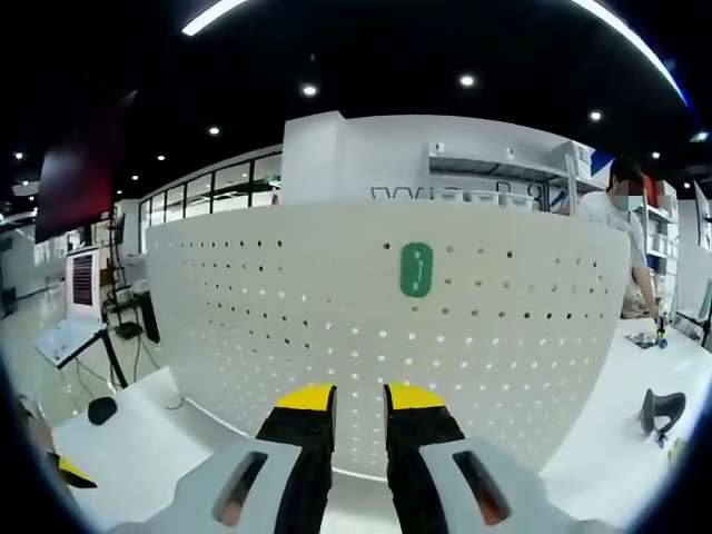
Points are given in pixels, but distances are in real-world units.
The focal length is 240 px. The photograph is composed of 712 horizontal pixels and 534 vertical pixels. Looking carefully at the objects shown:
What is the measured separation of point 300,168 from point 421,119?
5.038 feet

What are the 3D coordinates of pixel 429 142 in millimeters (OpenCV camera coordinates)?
(796, -1498, 2282)

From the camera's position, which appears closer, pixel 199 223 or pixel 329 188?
pixel 199 223

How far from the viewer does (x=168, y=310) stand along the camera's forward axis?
308 millimetres

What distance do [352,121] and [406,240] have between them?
2.94m

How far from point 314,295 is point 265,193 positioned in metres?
3.78

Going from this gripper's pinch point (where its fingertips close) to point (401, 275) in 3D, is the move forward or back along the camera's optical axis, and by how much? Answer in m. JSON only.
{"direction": "forward", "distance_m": 0.064}

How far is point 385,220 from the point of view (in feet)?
0.61

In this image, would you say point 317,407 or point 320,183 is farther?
point 320,183

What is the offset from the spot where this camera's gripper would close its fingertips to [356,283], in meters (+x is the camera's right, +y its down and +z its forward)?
(-0.014, -0.048, 0.076)

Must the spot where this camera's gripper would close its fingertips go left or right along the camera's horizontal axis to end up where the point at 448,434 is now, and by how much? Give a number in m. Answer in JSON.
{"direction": "right", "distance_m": 0.017}

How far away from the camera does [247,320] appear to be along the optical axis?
24.8cm

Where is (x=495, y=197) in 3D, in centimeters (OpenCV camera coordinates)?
(116.5, -66.6, 169.9)

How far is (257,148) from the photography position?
330.8 cm

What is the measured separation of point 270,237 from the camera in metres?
0.22

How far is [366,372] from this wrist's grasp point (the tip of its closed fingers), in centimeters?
9.8

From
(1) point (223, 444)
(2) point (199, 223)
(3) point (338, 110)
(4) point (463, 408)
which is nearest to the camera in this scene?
(4) point (463, 408)

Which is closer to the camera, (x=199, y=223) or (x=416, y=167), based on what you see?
(x=199, y=223)

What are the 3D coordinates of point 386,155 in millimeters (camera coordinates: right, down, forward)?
(307, -1367, 2425)

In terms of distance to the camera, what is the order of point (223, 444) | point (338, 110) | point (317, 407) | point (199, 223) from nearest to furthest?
point (317, 407)
point (199, 223)
point (223, 444)
point (338, 110)

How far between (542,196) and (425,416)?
2988 millimetres

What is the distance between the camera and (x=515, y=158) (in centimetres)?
203.5

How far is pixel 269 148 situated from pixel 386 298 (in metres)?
4.16

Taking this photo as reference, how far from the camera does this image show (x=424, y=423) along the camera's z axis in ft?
0.22

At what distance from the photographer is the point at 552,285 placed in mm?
155

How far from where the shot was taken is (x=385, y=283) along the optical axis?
196 mm

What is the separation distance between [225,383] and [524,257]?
1.345ft
